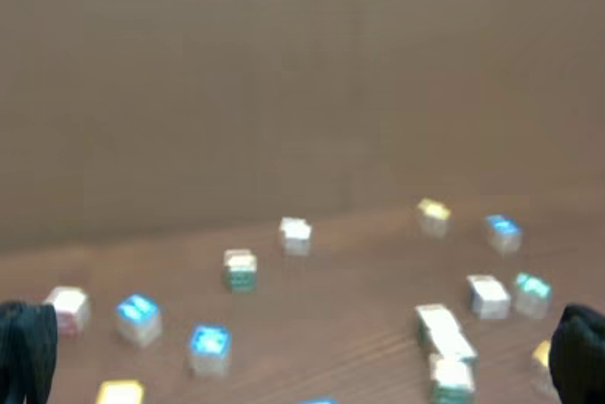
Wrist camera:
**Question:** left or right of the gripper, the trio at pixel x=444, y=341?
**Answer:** right

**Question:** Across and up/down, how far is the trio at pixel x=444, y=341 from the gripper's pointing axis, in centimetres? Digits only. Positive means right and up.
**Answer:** (15.4, -29.8)

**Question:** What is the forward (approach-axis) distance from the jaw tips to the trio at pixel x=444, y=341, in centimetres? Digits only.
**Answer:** 27.9

